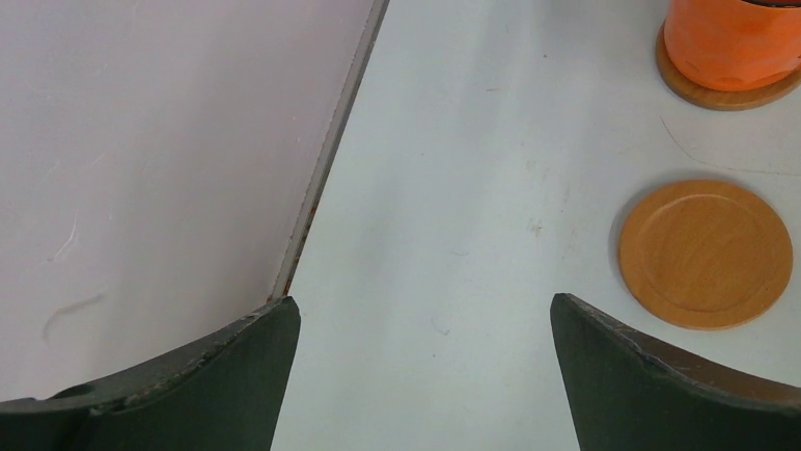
Depth-wise, along the approach, the orange cup lies in front of the fingers by 142 millimetres.
To reach the orange cup, the hand has to go right.
The separation between the fingertips and the tan coaster located at column 707, row 255 measures 200 millimetres.
